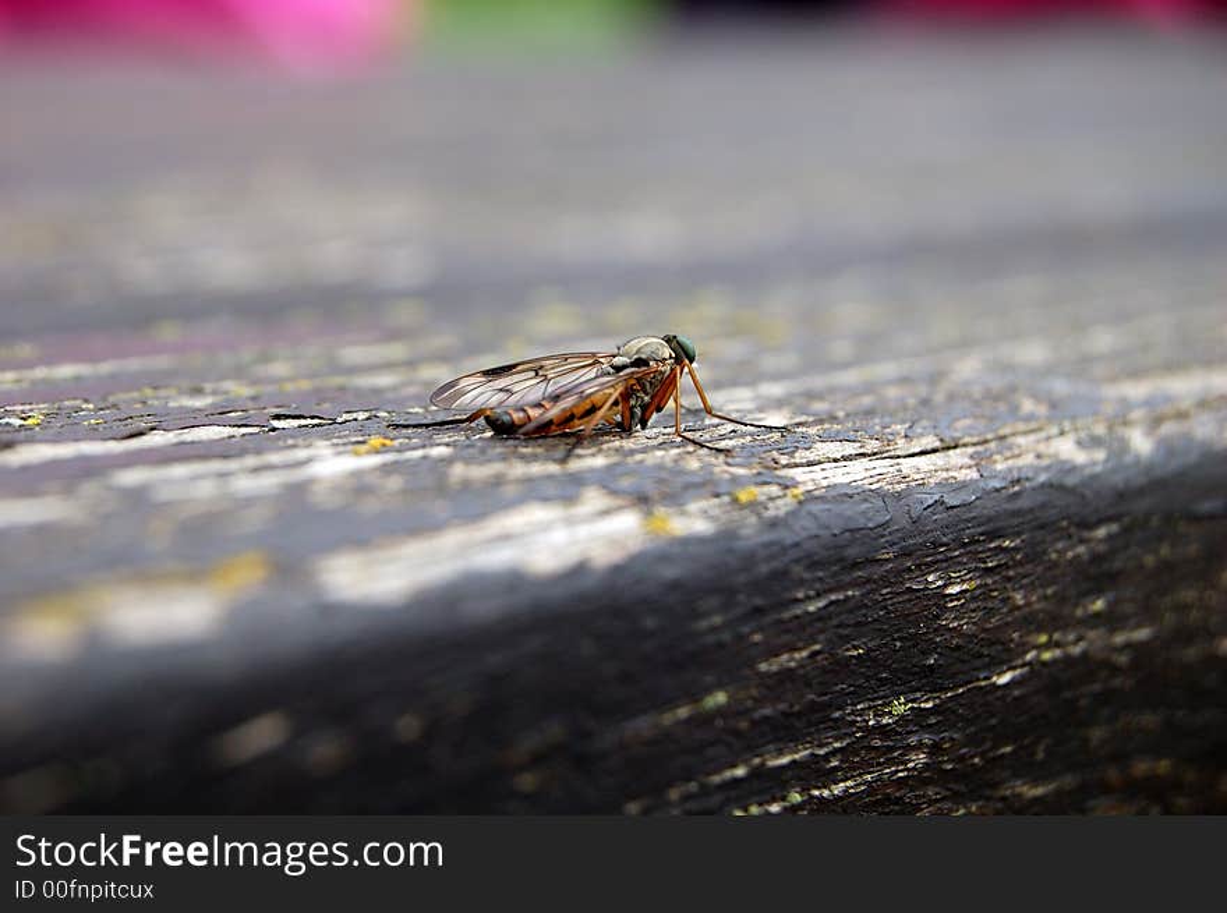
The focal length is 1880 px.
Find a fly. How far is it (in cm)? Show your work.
Location: (583, 392)
Endpoints: (432, 403), (784, 428)
Size in pixels = sqrt((784 - 432)^2 + (428 - 403)^2) = 353 px
Actual size: about 1.8 cm
Depth = focal length * actual size / size in pixels = 1880 * 1.8 / 353 = 9.6 cm
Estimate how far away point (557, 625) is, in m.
0.071
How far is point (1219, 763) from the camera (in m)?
0.094
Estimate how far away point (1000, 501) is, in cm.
8.5
